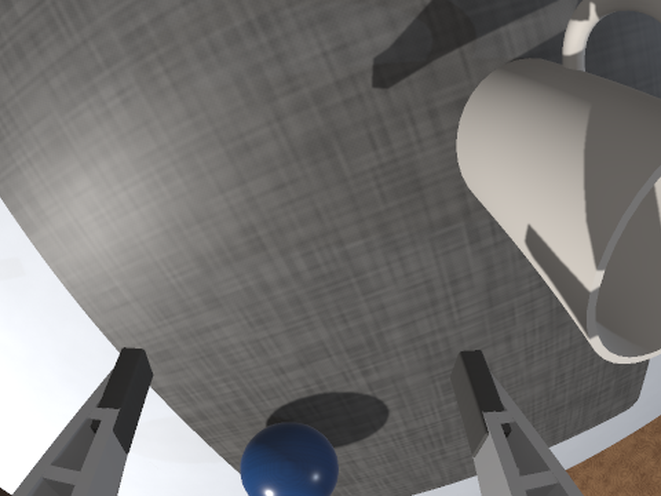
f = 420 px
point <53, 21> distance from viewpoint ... 14cm
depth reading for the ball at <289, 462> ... 23cm
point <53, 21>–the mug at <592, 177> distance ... 21cm
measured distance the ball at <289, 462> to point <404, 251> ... 14cm
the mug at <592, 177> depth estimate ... 10cm
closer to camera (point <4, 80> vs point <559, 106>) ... Point <559, 106>
